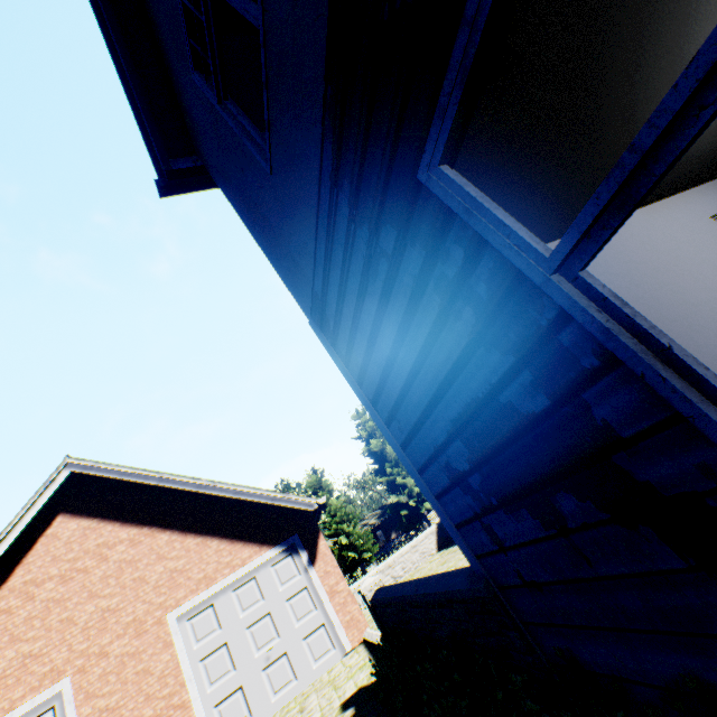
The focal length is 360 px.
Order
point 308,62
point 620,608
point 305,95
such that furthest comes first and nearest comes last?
point 305,95 → point 308,62 → point 620,608

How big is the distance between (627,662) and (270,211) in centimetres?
407

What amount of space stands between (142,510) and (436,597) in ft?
31.1

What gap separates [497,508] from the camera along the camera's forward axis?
2.16 metres

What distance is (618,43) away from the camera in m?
2.70

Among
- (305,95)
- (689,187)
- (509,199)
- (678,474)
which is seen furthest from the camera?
(689,187)

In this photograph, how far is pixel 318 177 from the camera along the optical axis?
250 centimetres

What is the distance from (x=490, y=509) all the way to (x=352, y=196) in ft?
6.99

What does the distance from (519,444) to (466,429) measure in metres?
0.37

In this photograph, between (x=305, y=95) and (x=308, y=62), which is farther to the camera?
(x=305, y=95)

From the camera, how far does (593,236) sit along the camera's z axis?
1194 millimetres

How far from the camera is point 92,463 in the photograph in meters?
9.78

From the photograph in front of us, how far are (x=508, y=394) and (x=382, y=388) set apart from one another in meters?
1.27

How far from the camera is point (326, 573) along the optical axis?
9664 mm

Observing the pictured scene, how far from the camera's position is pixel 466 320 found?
1.79 meters

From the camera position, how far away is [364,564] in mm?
31641

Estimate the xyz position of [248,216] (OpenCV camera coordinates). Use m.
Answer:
(-1.31, -1.68, 4.24)

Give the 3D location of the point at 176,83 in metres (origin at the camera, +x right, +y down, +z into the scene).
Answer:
(-2.40, -3.63, 4.73)

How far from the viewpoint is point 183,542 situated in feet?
31.4

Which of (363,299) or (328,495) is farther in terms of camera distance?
(328,495)

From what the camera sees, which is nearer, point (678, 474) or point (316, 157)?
point (678, 474)

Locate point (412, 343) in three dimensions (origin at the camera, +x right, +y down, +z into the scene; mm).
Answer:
(345, -96, 2277)

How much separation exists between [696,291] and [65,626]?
13802 mm
